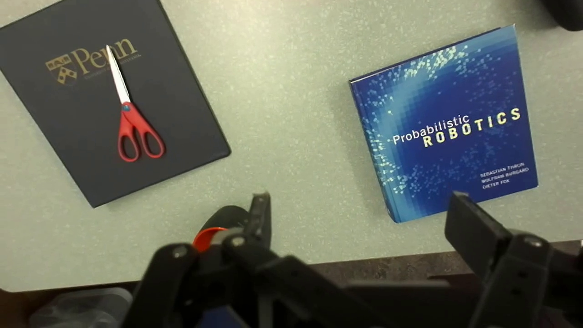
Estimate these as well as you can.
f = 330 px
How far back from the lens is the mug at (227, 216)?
528 millimetres.
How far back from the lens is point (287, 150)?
533 millimetres.
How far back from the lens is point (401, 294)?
93 millimetres.
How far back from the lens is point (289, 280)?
88 millimetres.
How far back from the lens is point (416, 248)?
587 millimetres.
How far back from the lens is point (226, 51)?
482 millimetres.
